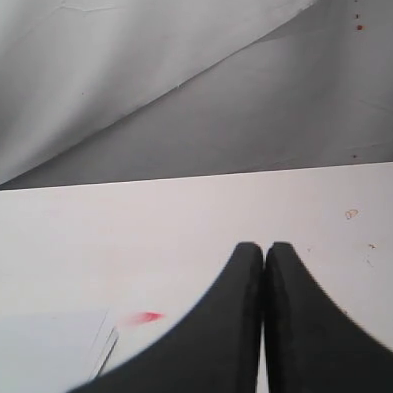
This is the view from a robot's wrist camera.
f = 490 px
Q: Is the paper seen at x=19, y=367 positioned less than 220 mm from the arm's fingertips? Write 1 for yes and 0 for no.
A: 0
